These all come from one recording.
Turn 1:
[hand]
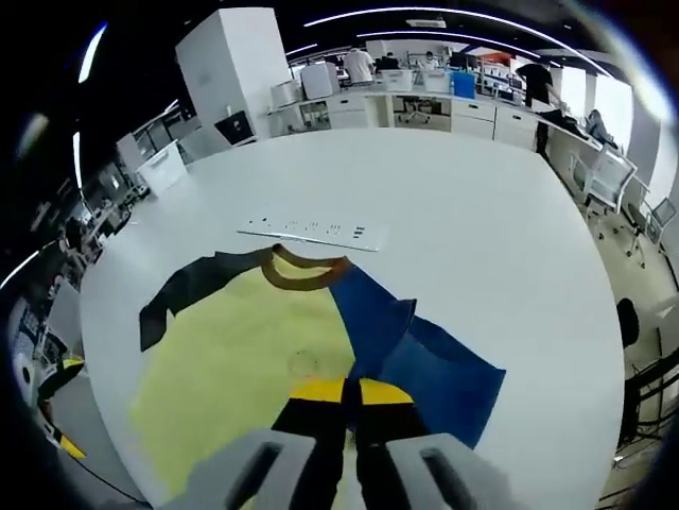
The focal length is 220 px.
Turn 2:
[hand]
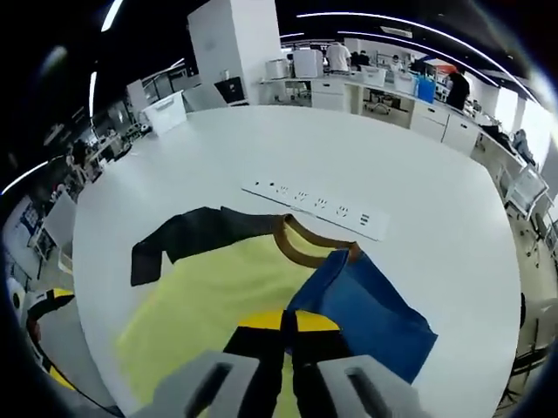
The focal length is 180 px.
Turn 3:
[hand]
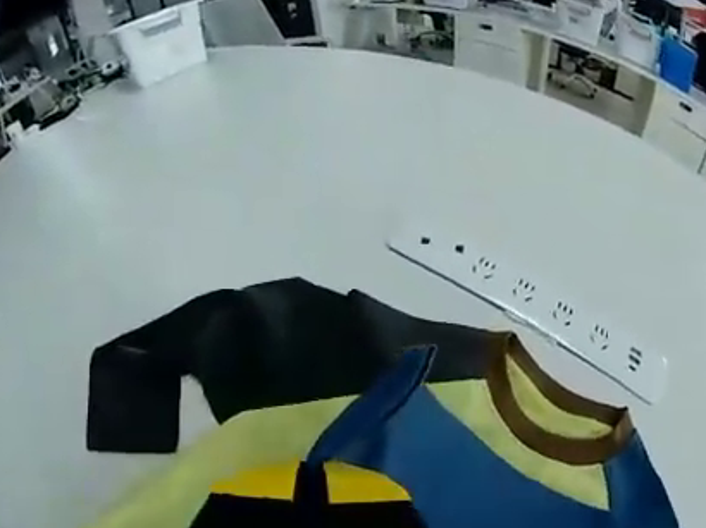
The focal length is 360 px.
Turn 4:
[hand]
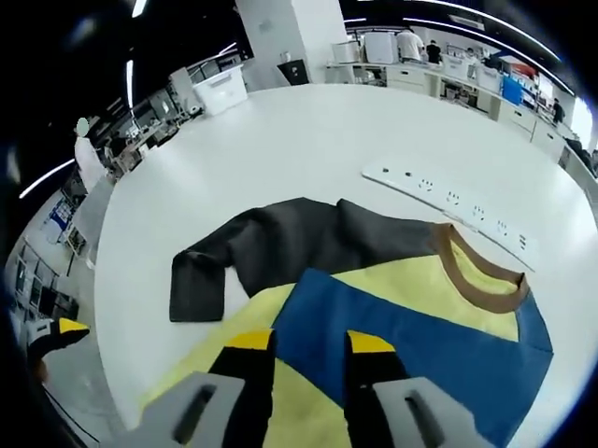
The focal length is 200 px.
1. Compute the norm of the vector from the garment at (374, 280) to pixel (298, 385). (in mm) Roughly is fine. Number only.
113
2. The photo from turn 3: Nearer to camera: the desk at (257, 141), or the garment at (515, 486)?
garment
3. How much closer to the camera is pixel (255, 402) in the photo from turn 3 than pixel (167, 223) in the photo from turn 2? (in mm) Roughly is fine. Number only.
94
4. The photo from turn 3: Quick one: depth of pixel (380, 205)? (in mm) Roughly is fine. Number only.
383
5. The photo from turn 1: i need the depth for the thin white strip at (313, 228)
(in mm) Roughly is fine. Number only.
368
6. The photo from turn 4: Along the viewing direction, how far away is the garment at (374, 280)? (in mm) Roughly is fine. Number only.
169
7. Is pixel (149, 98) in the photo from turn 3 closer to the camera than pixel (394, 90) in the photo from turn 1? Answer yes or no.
yes
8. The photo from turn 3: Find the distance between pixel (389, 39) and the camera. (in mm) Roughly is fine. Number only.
2214
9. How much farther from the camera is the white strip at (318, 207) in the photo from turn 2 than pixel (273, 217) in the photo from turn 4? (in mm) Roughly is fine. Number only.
106
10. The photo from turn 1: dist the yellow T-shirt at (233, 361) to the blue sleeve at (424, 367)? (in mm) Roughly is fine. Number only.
221
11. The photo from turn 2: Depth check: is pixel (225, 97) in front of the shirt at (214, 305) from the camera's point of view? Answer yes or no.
no
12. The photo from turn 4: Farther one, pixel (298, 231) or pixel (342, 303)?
pixel (298, 231)
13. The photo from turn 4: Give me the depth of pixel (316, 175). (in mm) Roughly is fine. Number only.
278
